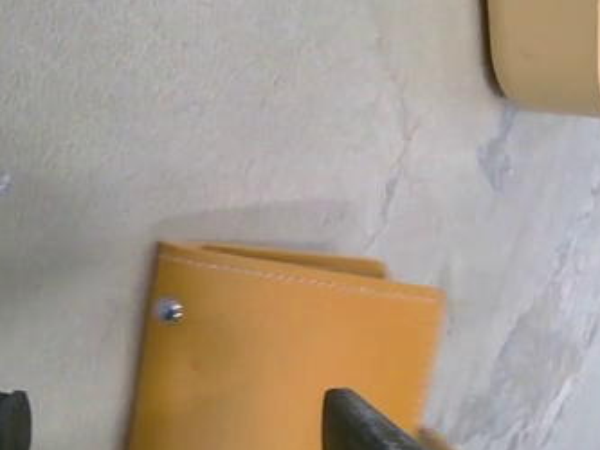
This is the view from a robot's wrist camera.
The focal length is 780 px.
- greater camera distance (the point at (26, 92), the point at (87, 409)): The point at (87, 409).
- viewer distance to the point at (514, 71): 303 millimeters.
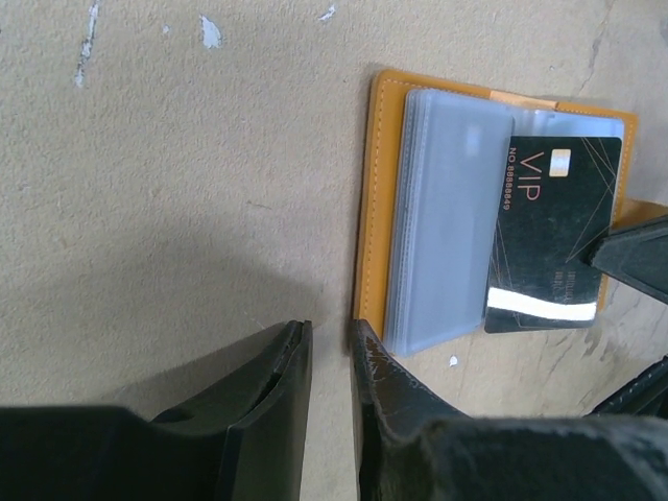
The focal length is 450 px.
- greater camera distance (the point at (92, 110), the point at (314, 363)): The point at (314, 363).
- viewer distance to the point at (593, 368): 293 millimeters.
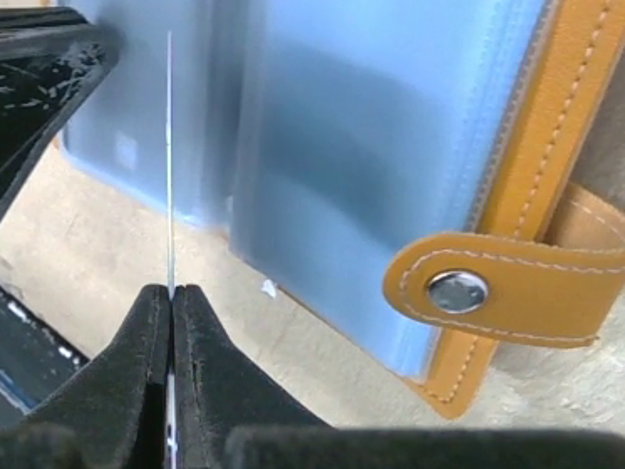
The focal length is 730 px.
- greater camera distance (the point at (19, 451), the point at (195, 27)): The point at (195, 27).
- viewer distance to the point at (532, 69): 131 millimeters.
